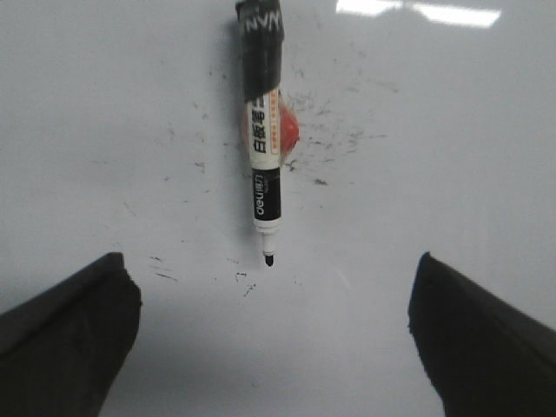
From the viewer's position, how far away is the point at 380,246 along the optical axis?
254mm

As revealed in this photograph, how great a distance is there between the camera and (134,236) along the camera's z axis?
25.5 cm

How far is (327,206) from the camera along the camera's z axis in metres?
0.245

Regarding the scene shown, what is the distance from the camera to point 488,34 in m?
0.210

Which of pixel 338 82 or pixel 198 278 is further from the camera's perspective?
pixel 198 278

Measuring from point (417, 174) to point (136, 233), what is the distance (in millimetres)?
165

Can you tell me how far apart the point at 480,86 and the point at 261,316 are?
0.185 m

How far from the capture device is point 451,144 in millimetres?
230

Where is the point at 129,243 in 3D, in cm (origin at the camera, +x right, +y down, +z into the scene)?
(-8.9, 3.3, 25.6)

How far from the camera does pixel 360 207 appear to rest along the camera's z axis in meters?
0.245

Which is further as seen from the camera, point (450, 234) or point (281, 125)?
point (450, 234)

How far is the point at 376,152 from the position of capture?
0.762ft

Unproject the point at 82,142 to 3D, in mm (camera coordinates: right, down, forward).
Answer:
(-107, -26, 234)

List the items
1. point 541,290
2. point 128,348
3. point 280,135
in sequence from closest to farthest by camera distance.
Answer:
point 128,348 < point 280,135 < point 541,290

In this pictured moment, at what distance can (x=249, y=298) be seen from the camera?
0.269 m

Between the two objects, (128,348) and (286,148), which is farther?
(286,148)

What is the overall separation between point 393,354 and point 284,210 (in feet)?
0.424

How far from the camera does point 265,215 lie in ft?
0.711

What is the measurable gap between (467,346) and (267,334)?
0.692ft

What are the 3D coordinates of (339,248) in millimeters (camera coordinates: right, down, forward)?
(36, 36, 255)

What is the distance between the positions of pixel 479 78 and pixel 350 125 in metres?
0.068

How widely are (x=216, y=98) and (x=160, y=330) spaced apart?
0.156 m

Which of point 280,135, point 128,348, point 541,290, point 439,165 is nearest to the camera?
point 128,348
